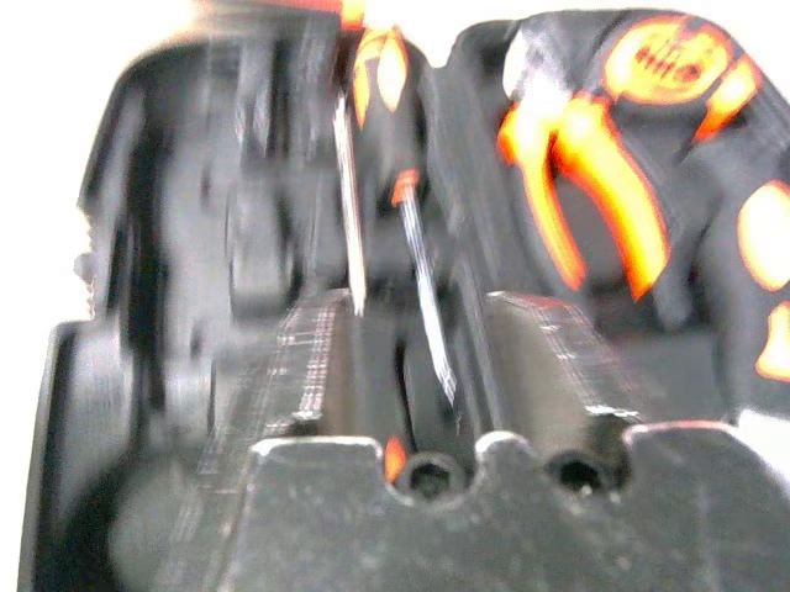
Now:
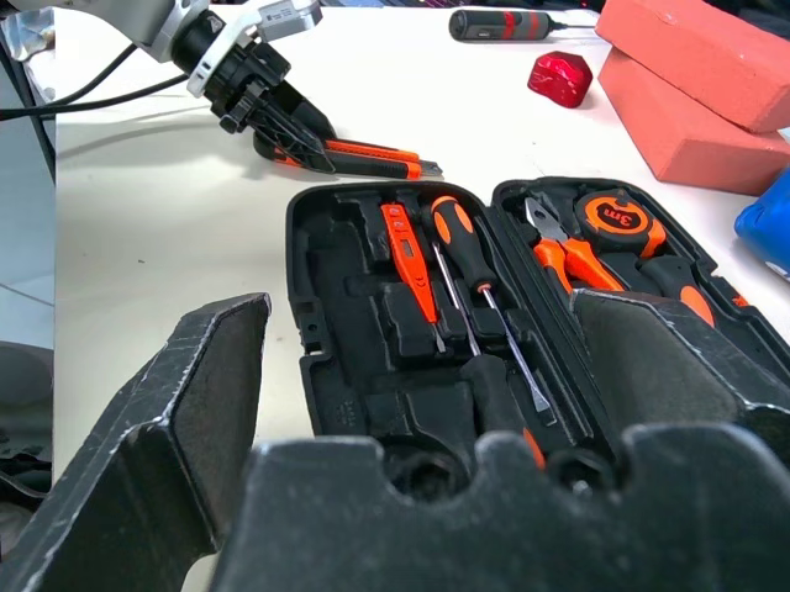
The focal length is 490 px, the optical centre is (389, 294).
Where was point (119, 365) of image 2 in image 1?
out of view
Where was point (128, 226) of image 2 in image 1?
out of view
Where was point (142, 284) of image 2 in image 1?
out of view
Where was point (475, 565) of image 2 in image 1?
on the gripper
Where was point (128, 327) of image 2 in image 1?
out of view
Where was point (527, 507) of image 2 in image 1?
on the gripper
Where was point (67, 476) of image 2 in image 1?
on the gripper
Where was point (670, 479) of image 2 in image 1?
on the gripper
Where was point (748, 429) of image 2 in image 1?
on the gripper
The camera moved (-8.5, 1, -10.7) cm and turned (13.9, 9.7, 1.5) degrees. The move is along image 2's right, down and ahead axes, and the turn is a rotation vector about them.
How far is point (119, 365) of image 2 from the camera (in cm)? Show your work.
In image 1: out of view, so can't triangulate
Estimated depth ≈ 24.4 cm
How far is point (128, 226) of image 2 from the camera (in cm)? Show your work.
In image 1: out of view, so can't triangulate
Estimated depth ≈ 31.1 cm
